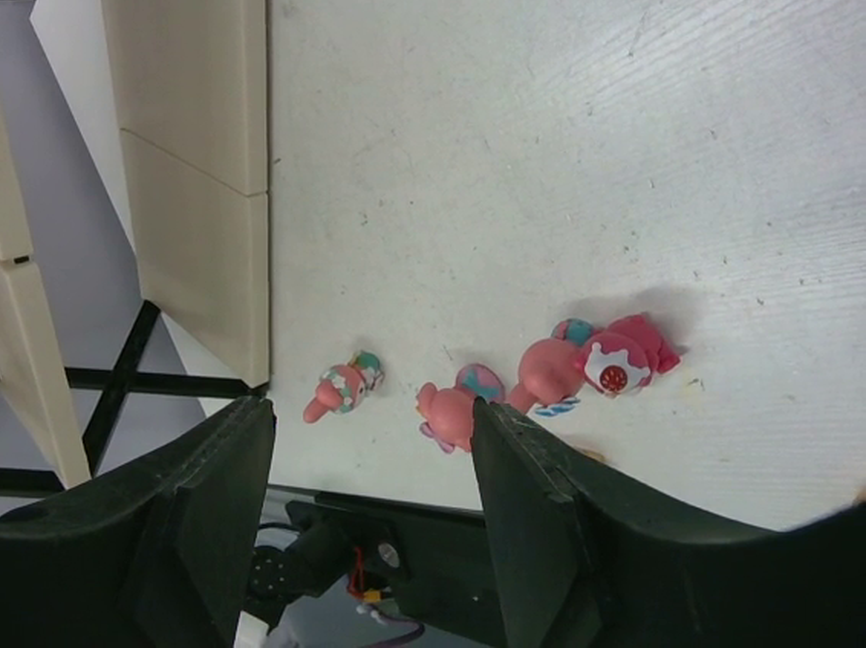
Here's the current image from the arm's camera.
Which direction, right or left, would you tug the pink figurine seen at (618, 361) to get it nearer the middle of the image? Answer in JSON. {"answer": "left"}
Relative to the pink figurine, which way, left or right in the camera view, is the gripper's sideways misalignment? Answer in JSON. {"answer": "left"}
A stop to keep the pink rounded toy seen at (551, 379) from being dragged toward the gripper should go on which side of the pink rounded toy, right or left, in the camera's view? Answer in JSON. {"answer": "left"}
